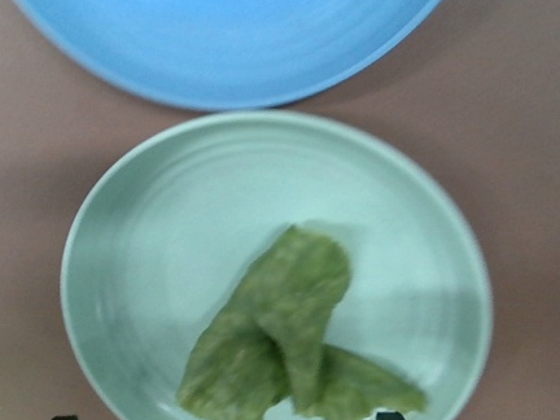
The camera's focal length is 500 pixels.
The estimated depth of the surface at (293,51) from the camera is 21cm.
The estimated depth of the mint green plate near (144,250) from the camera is 25cm.
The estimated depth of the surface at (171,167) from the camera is 23cm.
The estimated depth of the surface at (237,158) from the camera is 22cm.
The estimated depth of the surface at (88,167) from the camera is 25cm.
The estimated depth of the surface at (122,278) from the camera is 25cm.
